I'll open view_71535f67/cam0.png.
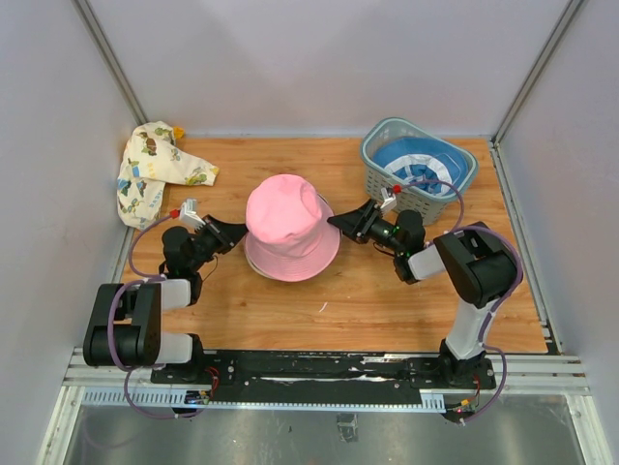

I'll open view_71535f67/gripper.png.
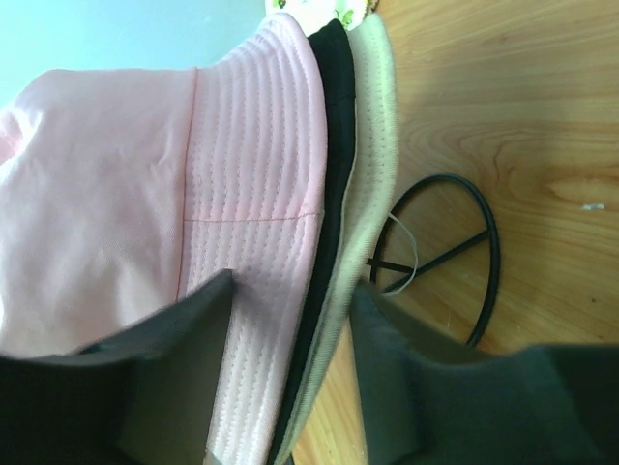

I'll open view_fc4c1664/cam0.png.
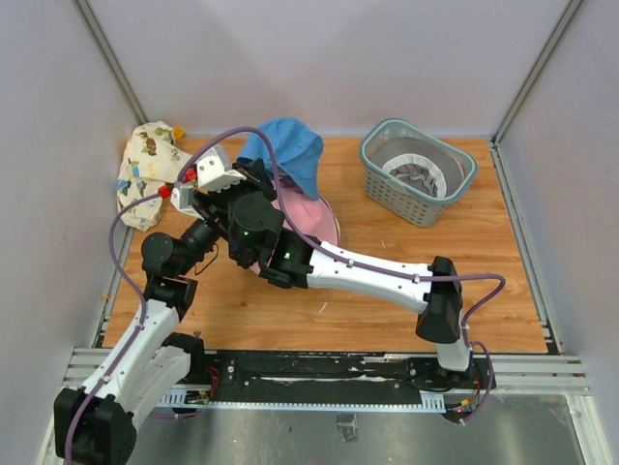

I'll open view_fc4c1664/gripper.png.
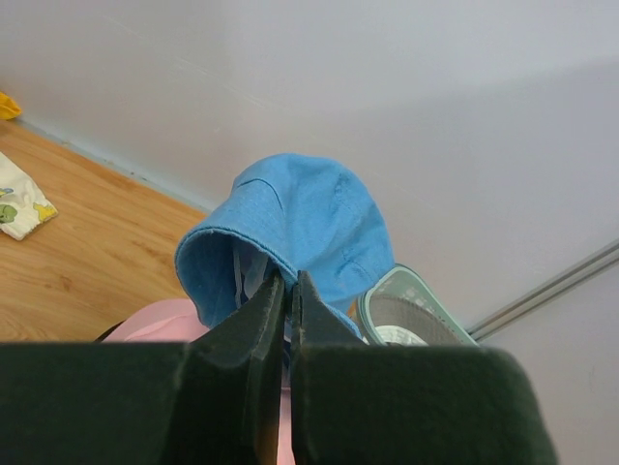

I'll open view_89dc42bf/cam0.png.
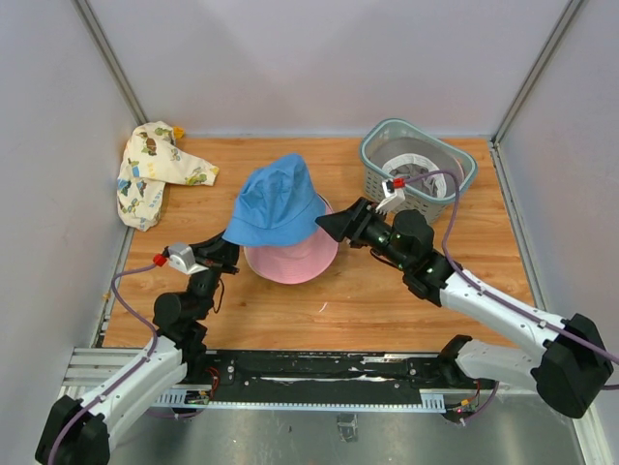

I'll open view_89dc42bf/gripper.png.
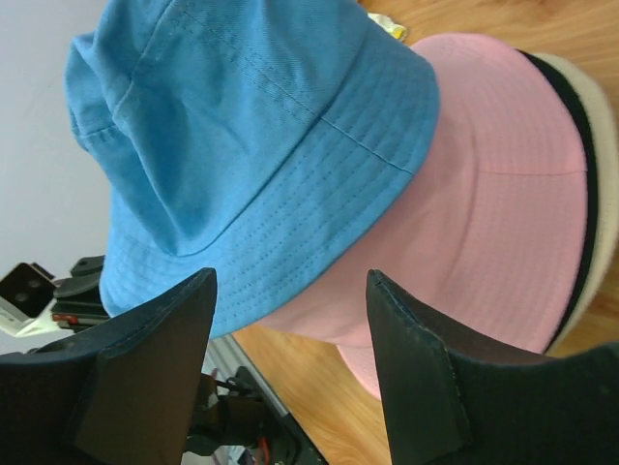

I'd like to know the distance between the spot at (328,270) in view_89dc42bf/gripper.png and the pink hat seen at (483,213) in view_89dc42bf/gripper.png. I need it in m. 0.088
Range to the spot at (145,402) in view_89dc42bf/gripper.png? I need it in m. 0.084
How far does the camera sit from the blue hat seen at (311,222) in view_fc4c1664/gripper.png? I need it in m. 0.187
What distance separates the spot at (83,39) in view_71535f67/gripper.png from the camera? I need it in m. 0.633
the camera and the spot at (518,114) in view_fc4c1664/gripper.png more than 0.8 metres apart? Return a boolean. false
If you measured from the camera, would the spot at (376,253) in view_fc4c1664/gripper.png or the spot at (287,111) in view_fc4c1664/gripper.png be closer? spot at (376,253) in view_fc4c1664/gripper.png
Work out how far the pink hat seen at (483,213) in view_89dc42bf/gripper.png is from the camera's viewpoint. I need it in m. 0.197
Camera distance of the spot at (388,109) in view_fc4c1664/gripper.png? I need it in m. 0.600
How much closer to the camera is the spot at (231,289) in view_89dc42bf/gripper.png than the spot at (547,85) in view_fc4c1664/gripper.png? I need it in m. 0.365
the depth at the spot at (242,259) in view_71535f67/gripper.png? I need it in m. 0.137
